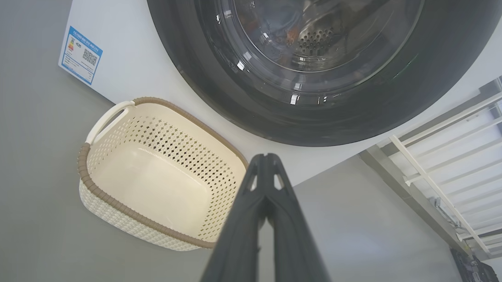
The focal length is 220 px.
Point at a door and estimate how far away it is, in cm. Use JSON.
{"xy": [460, 51], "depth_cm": 30.1}
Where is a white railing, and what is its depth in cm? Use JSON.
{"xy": [496, 143], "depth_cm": 138.8}
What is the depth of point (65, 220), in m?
0.357
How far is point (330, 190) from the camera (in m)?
1.025
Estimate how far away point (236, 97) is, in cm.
40.6
